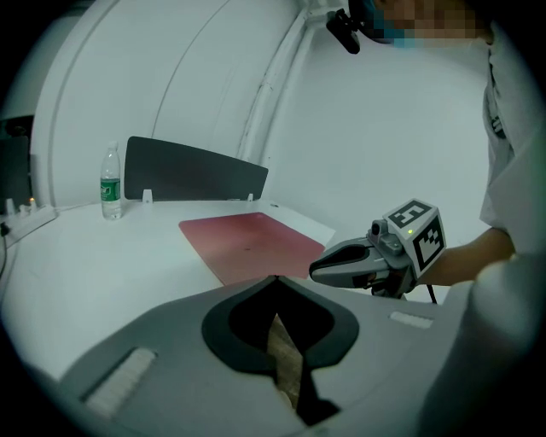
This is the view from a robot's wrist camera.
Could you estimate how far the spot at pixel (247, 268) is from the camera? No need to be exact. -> 30 cm, roughly.
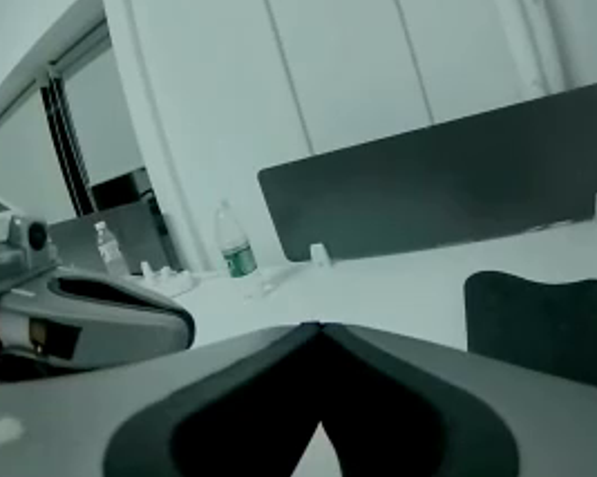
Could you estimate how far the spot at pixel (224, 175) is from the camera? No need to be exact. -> 95 cm, roughly.
